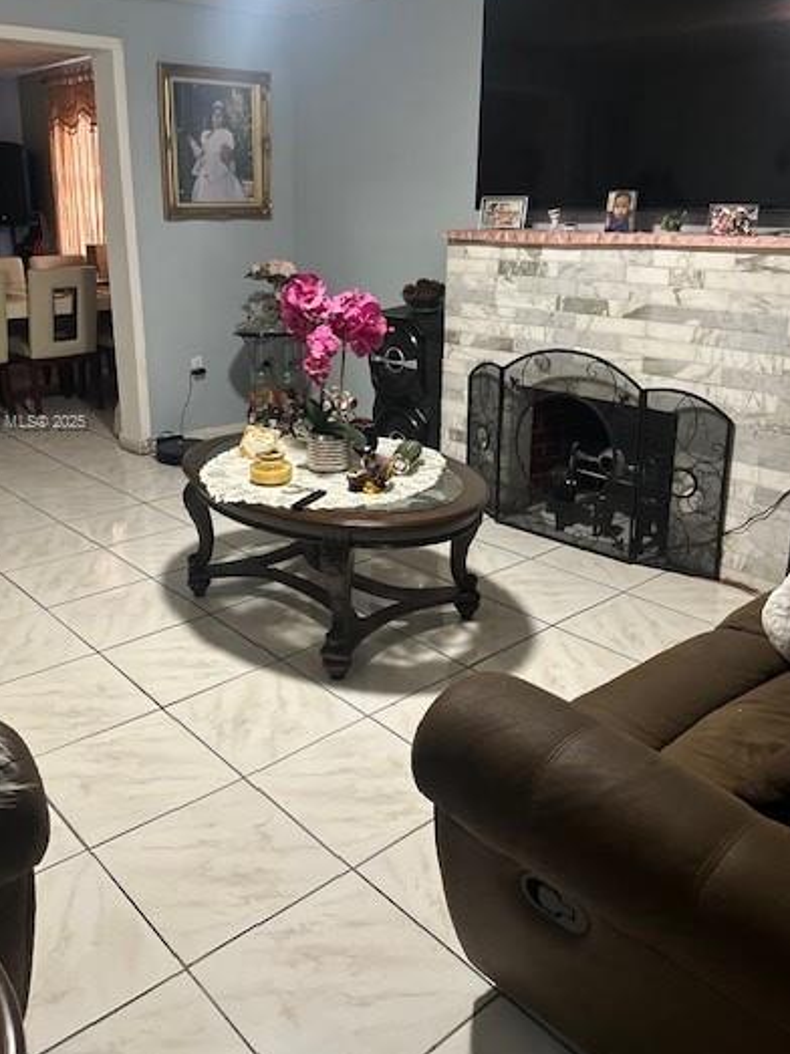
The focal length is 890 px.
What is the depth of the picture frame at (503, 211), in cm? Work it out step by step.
Edge pixels: (479, 212), (528, 212)
Actual size ~ 21.0 cm
Size in pixels = 528 - 479 = 49 px
Depth = focal length * actual size / size in pixels = 890 * 21.0 / 49 = 381.4 cm
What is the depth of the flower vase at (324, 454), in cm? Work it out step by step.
Edge pixels: (305, 454), (349, 454)
Actual size ~ 13.4 cm
Size in pixels = 349 - 305 = 44 px
Depth = focal length * actual size / size in pixels = 890 * 13.4 / 44 = 271.0 cm
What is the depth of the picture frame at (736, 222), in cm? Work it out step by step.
Edge pixels: (708, 219), (757, 220)
Actual size ~ 17.0 cm
Size in pixels = sqrt((757 - 708)**2 + (220 - 219)**2) = 49 px
Depth = focal length * actual size / size in pixels = 890 * 17.0 / 49 = 308.8 cm
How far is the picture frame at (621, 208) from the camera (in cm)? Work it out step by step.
Edge pixels: (621, 189), (621, 233)
Actual size ~ 16.7 cm
Size in pixels = 233 - 189 = 44 px
Depth = focal length * actual size / size in pixels = 890 * 16.7 / 44 = 337.8 cm
